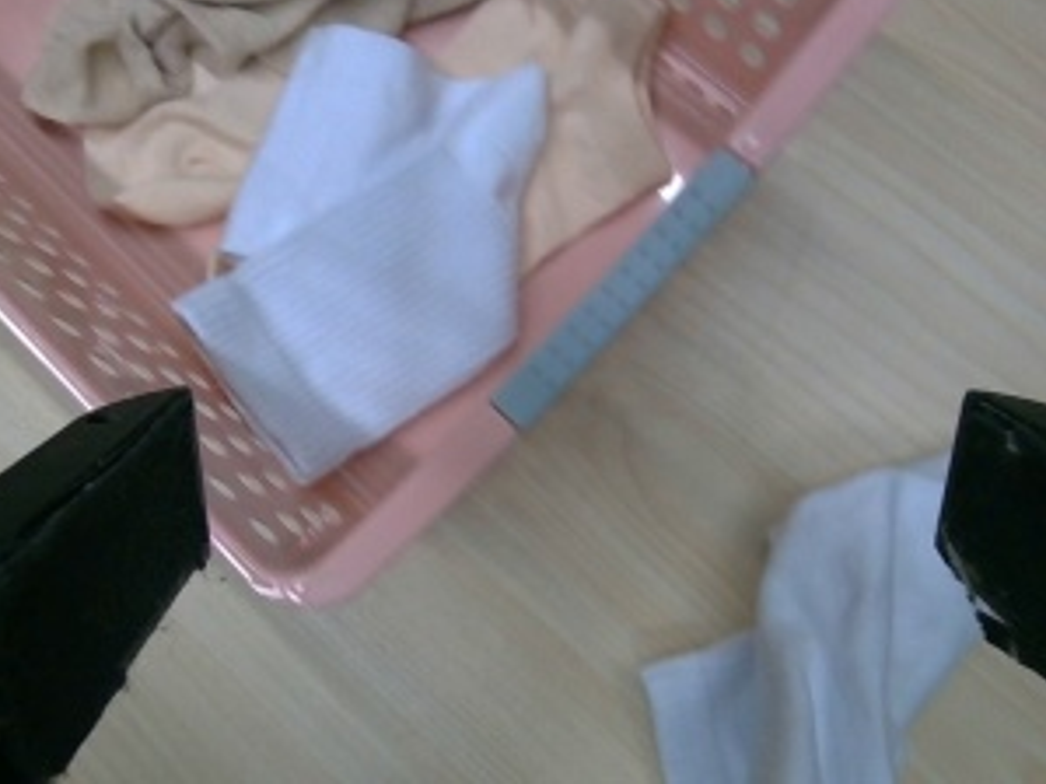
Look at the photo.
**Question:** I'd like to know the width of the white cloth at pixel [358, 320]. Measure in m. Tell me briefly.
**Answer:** It measures about 0.097 m.

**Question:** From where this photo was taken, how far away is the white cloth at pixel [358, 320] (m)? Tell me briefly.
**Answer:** The depth is 0.235 m.

